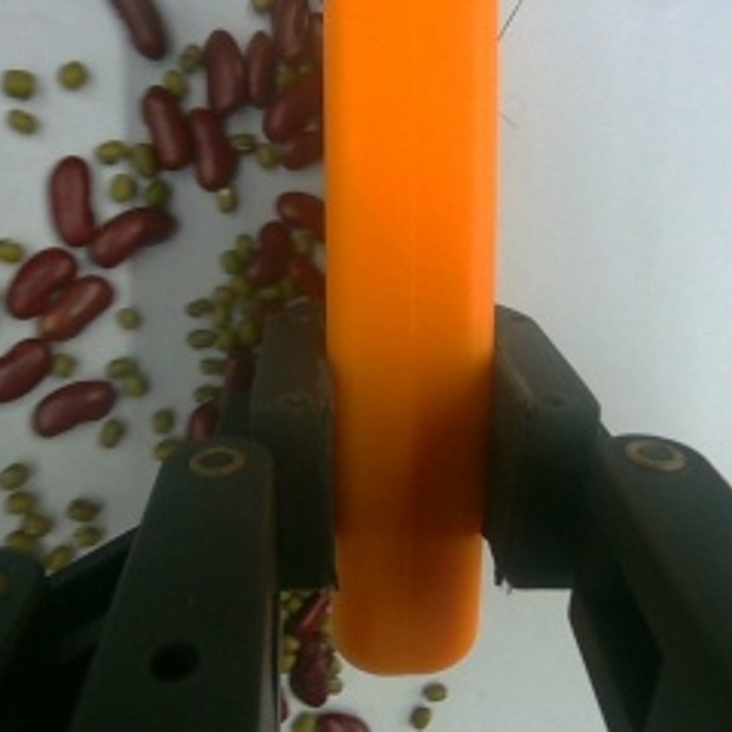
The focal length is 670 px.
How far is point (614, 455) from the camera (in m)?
0.068
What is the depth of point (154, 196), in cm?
12.8
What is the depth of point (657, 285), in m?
0.185
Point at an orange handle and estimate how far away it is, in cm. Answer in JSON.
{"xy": [407, 47], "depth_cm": 6.9}
